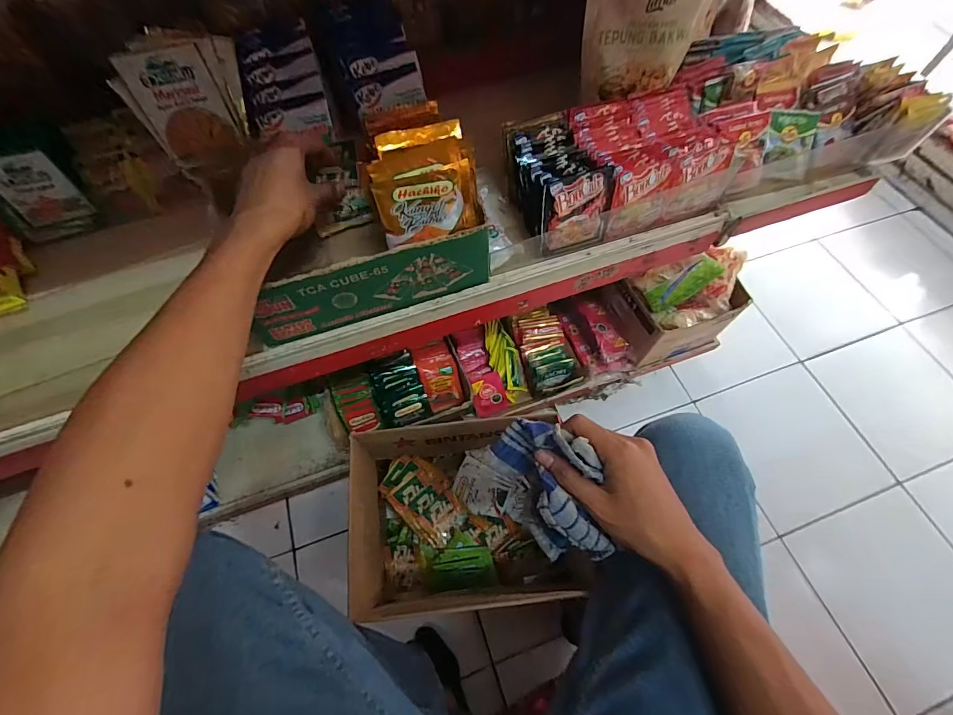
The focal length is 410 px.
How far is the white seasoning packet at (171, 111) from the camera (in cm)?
45.8
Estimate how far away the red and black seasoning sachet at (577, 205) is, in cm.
44.7
